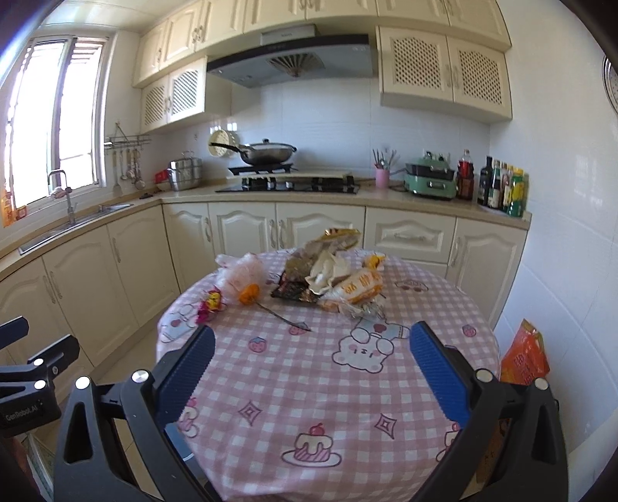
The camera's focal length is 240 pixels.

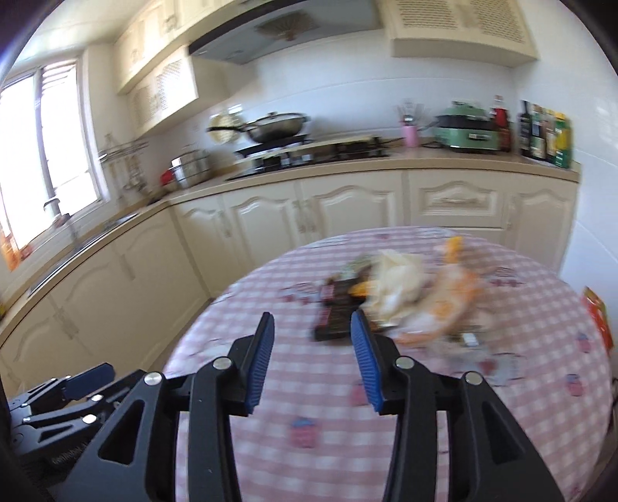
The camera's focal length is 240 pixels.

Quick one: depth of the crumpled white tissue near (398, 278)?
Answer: roughly 21.3 centimetres
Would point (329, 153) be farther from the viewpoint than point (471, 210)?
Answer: yes
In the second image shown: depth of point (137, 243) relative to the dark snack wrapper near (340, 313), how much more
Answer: roughly 70.8 centimetres
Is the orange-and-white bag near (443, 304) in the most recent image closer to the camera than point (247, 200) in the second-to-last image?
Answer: yes
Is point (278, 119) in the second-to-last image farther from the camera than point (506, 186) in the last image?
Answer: yes
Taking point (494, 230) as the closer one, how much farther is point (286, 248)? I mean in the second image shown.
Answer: roughly 36.2 centimetres
